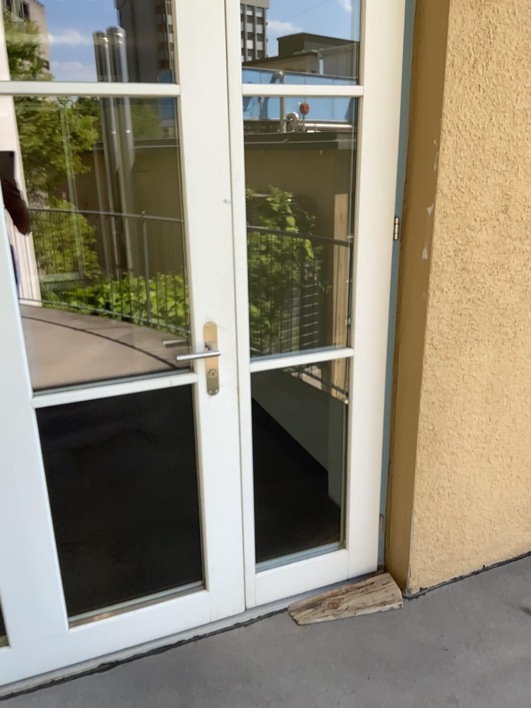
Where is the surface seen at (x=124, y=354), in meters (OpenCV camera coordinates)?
(-0.42, 0.02, 1.79)

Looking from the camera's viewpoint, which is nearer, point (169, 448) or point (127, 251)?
point (169, 448)

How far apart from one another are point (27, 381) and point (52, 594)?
0.68 m

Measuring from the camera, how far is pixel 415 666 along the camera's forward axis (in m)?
1.86

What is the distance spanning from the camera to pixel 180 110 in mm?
1529

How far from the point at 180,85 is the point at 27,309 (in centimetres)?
71

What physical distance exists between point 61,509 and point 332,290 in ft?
5.30

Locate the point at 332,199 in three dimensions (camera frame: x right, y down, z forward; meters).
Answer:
(0.31, -0.67, 2.71)

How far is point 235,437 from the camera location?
1.85 metres

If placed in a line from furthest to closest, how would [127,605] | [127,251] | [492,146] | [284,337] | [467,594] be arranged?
[127,251], [284,337], [467,594], [127,605], [492,146]

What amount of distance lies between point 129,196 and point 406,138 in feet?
10.6

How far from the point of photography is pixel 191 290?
1.68 metres

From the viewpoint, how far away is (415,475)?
203 cm

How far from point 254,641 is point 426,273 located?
132 cm

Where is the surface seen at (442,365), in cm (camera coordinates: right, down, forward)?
(57, 6, 190)

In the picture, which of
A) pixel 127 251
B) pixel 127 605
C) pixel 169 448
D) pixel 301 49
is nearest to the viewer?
pixel 127 605

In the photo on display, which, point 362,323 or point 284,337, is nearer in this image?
point 362,323

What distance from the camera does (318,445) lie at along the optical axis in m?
3.01

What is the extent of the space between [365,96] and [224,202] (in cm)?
51

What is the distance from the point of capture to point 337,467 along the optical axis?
7.07ft

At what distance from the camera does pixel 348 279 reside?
1.86m

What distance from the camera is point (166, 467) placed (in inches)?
120

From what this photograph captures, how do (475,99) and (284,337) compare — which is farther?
(284,337)
